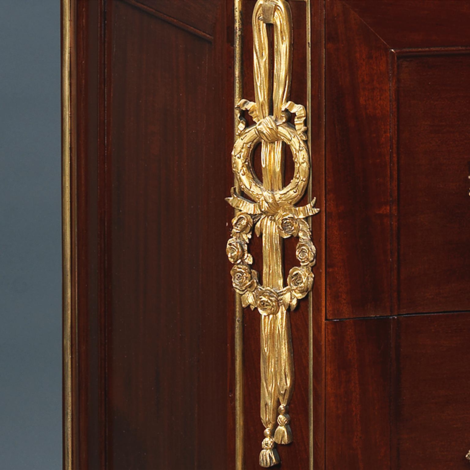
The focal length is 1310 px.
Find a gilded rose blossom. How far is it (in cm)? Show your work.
Location: (300, 281)
Endpoints: (300, 267), (300, 298)
Size in the image = 298 - 267 = 31 px
Physical size ≈ 2.3 cm
Distance from the camera = focal length * physical size / size in the image = 1310 * 2.3 / 31 = 97.2 cm
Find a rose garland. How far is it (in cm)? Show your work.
Location: (251, 276)
Endpoints: (263, 214), (277, 312)
Size in the image = sqrt((277 - 263)^2 + (312 - 214)^2) = 99 px
Physical size ≈ 7.4 cm
Distance from the camera = focal length * physical size / size in the image = 1310 * 7.4 / 99 = 97.9 cm
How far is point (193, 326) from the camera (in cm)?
103.7
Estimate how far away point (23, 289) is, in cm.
119.9
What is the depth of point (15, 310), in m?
1.201
